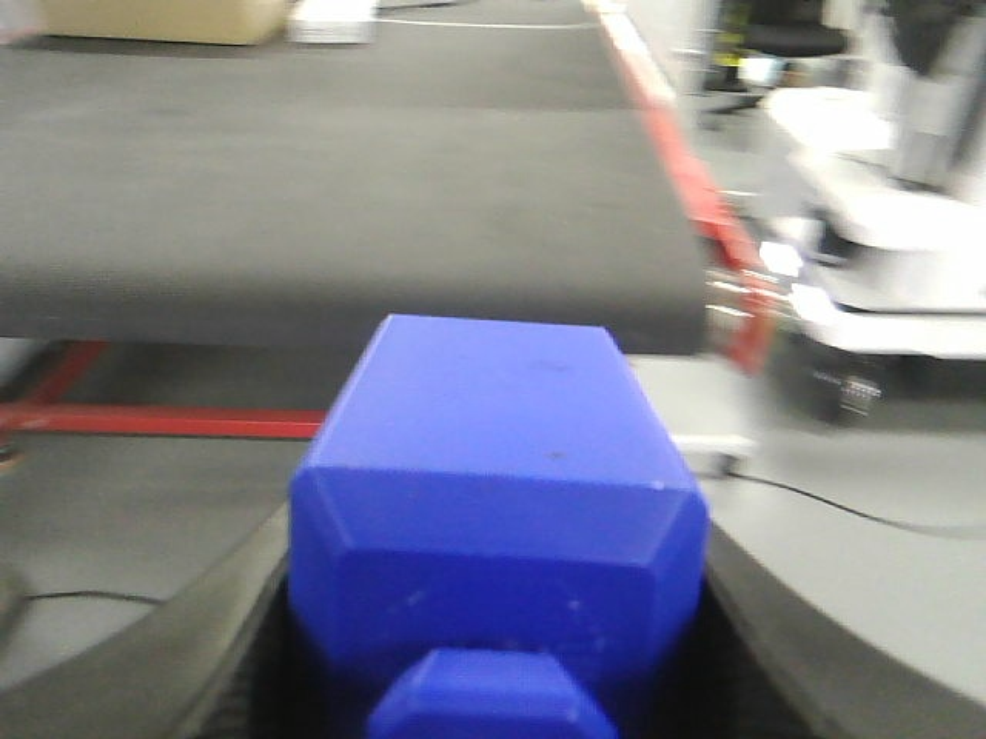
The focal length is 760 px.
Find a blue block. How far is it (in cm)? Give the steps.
Location: (459, 693)
Edges: (387, 694), (584, 694)
Size in the image = 584 − 387 = 197 px
Real size ≈ 1.9 cm
Distance = focal length × real size / size in the image = 760 × 1.9 / 197 = 7.3 cm
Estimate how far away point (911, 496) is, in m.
1.66
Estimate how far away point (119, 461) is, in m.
1.67
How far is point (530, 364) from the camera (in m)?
0.12
